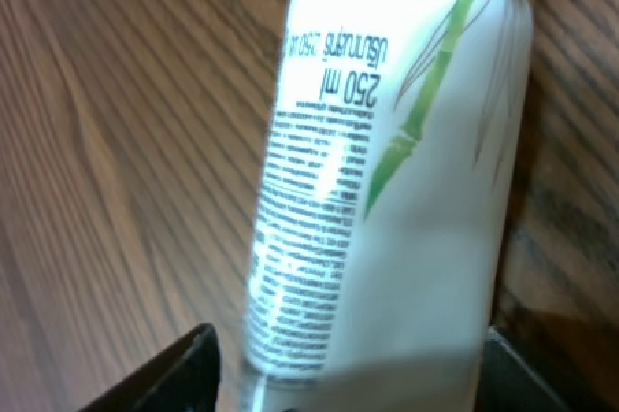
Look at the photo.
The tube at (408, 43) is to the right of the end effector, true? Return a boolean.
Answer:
true
